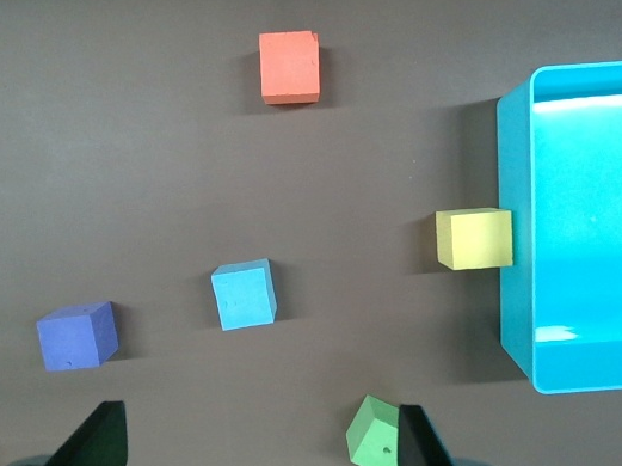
Sliding the green block at (x=371, y=433) straight sideways in the image until it meets the yellow block at (x=473, y=235), which direction would it travel: right or left? right
If this photo were rotated 180 degrees, which side of the green block at (x=371, y=433) would the yellow block at (x=473, y=235) be on: right or left? left
If a level laser beam moves upward across the image from its bottom, which of the purple block at (x=77, y=335) or the yellow block at (x=473, y=235) does it cross first? the purple block
If the purple block at (x=77, y=335) had to be moved to sit on the centre marker, should it go right or left? right
